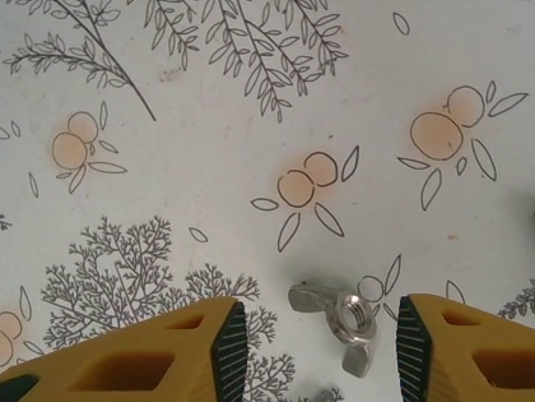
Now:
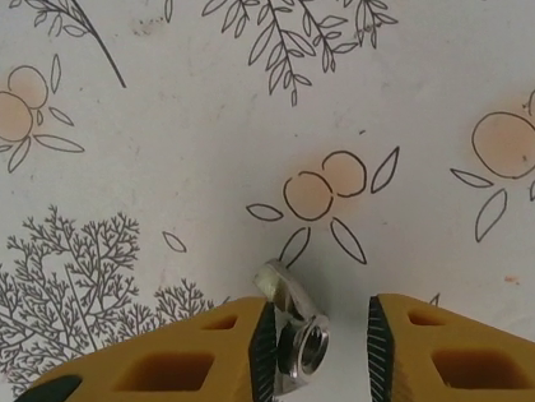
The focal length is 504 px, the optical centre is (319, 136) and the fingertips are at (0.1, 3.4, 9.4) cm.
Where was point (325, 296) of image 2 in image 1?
[316, 265]
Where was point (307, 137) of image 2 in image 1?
[291, 144]
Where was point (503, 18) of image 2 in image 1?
[422, 46]
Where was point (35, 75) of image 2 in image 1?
[88, 118]
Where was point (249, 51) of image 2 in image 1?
[244, 86]
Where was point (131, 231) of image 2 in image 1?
[165, 230]
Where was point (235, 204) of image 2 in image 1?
[242, 201]
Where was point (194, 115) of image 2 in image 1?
[207, 136]
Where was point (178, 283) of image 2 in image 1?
[203, 267]
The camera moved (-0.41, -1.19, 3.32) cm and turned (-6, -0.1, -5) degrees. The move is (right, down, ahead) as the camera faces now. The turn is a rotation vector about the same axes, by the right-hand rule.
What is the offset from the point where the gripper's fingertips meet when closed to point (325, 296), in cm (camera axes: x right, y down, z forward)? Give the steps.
Match in image 1: (316, 265)
Lens distortion: small
Without the rotation = (316, 265) rotated by (6, 0.1, 5) degrees = (308, 209)
Parallax in y = 209 - 296 = -87 px
Pixels from centre = 209 - 136 = 73 px
Depth = (focal length · move down - pixels from centre · move ahead) / parallax = (504 · (-1.19) - 73 · 3.32) / (-87) = (-599.76 - 242.36) / (-87) = -842.12 / (-87) = 9.7 cm
Right of the camera = (x - centre x) · depth / focal length = (325 - 319) · 9.7 / 504 = 0.1 cm
Down from the camera = (y - centre y) · depth / focal length = (296 - 136) · 9.7 / 504 = 3.1 cm
From the fingertips = (right, down, depth) - fingertips = (0.1, 3.1, 9.7) - (0.1, 3.4, 9.4) = (0.0, -0.3, 0.3) cm
Would the fingertips close on that exact spot? yes
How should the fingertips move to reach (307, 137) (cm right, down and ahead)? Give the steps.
Match in image 1: (291, 144)
Lens distortion: small
Without the rotation = (291, 144) rotated by (6, 0.1, 5) degrees = (293, 89)
Parallax in y = 89 - 137 = -48 px
Pixels from centre = 89 - 136 = -47 px
Depth = (focal length · move down - pixels from centre · move ahead) / parallax = (504 · (-1.19) - (-47) · 3.32) / (-48) = (-599.76 - (-156.04)) / (-48) = -443.72 / (-48) = 9.2 cm
Right of the camera = (x - centre x) · depth / focal length = (307 - 319) · 9.2 / 504 = -0.2 cm
Down from the camera = (y - centre y) · depth / focal length = (137 - 136) · 9.2 / 504 = 0.0 cm
From the fingertips = (right, down, depth) - fingertips = (-0.2, 0.0, 9.2) - (0.1, 3.4, 9.4) = (-0.3, -3.4, -0.2) cm
Would the fingertips close on that exact spot? no
